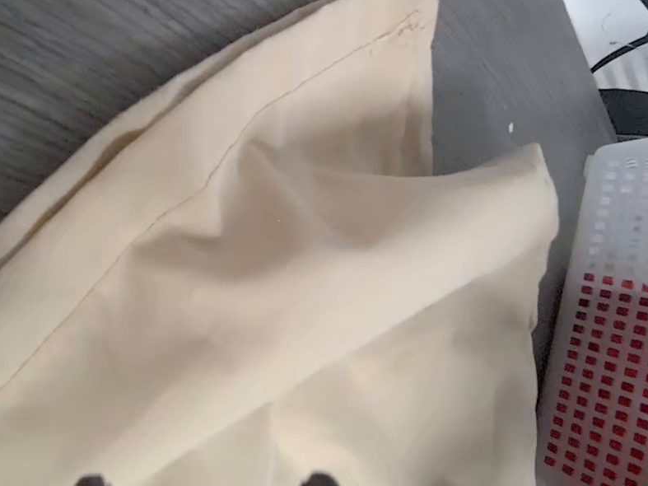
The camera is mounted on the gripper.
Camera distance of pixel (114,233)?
About 136 mm

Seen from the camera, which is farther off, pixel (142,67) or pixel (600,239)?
Pixel (600,239)

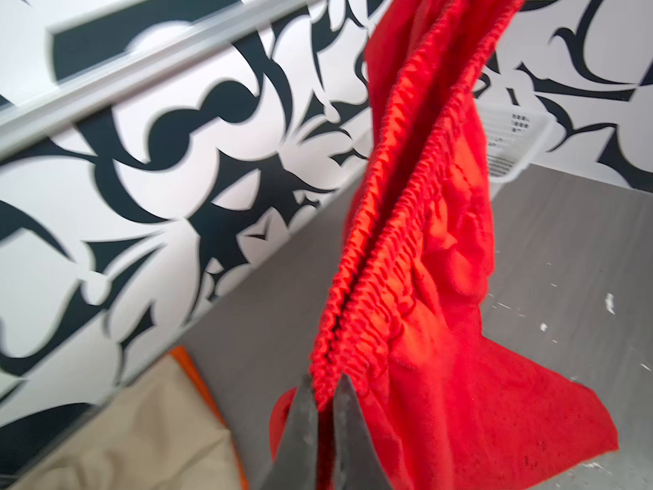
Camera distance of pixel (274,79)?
About 530 mm

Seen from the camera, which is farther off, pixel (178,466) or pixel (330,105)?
Pixel (330,105)

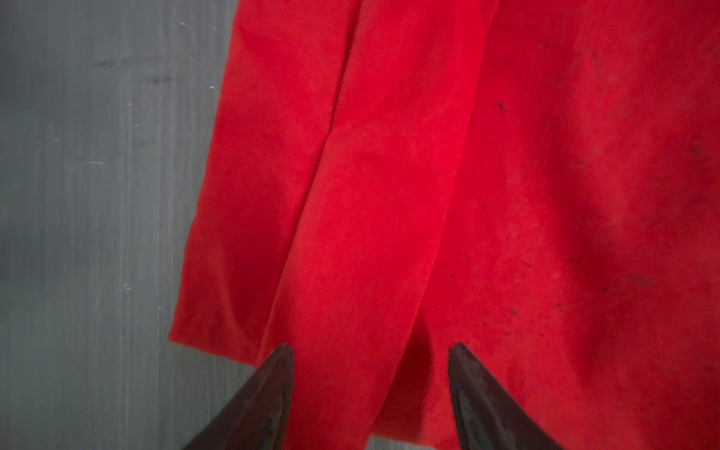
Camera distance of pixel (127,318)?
About 169 mm

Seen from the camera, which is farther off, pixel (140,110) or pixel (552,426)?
Pixel (140,110)

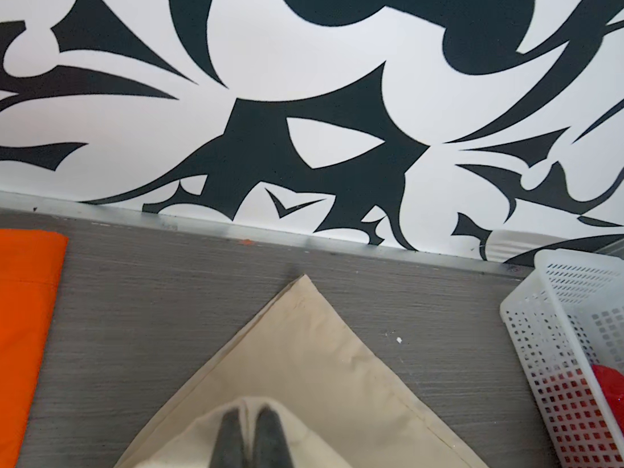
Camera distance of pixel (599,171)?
About 565 mm

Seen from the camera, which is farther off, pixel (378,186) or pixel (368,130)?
Pixel (378,186)

